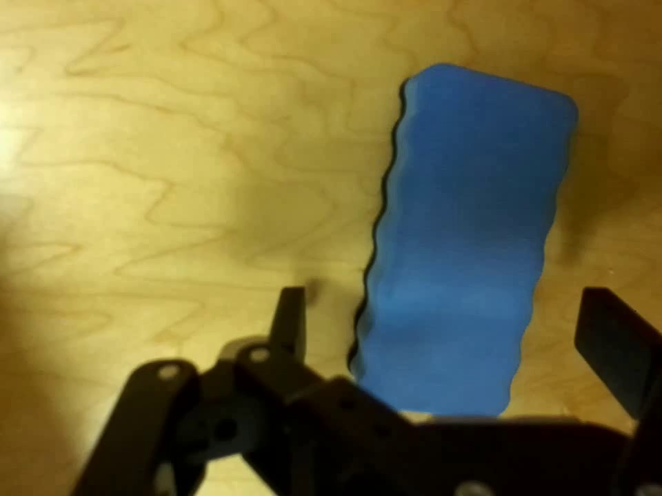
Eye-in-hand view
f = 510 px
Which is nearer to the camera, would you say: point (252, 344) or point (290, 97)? Point (252, 344)
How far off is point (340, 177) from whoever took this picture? 170 mm
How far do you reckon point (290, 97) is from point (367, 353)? 85 mm
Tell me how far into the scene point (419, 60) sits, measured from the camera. 167 mm
